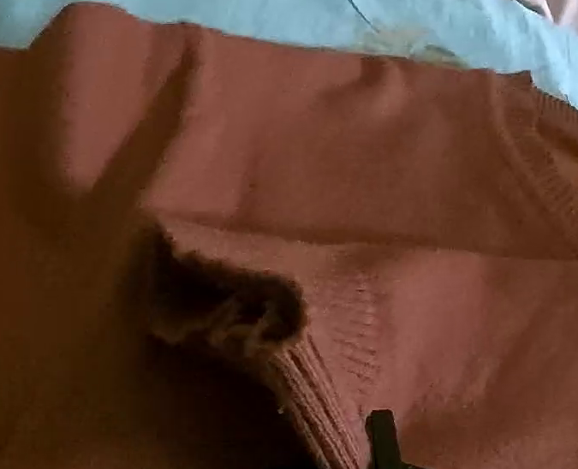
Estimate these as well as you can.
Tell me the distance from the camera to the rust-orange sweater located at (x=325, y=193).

0.181 m.

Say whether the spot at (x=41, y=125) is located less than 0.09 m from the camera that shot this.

No.

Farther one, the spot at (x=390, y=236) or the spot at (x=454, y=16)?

The spot at (x=454, y=16).

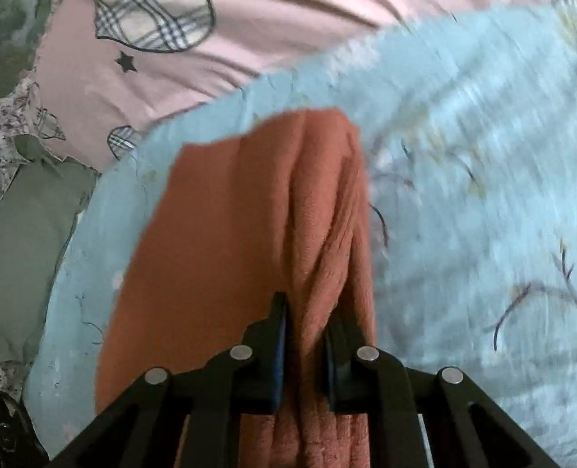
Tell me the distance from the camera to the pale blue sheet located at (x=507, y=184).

0.111 m.

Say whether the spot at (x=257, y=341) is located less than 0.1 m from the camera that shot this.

Yes.

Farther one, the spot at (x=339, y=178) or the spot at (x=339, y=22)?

The spot at (x=339, y=22).

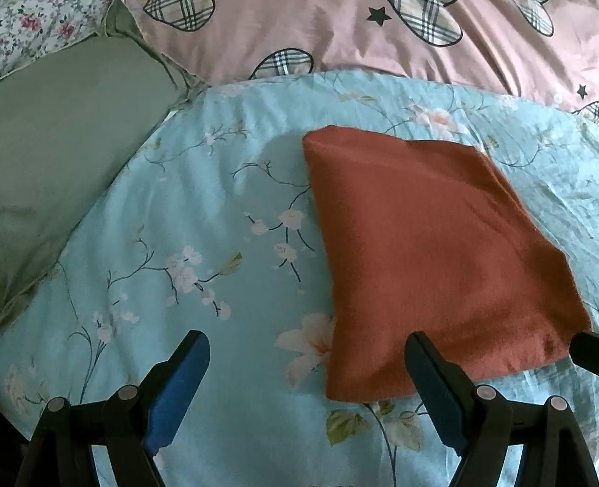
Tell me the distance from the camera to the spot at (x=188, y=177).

0.371 m.

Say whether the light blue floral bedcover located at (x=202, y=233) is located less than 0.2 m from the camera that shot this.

No.

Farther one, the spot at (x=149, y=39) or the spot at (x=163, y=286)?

The spot at (x=149, y=39).

